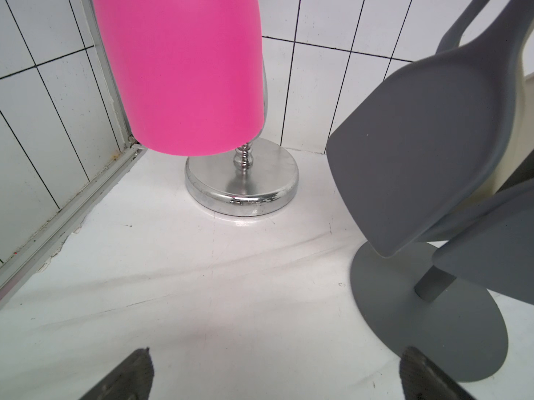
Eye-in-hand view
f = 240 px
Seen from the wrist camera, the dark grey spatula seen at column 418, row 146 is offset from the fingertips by 3 inches to the right.
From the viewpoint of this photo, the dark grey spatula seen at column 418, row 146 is 5 inches away.
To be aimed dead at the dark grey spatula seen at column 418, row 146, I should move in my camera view up.
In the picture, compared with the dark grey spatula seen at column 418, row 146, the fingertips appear lower.
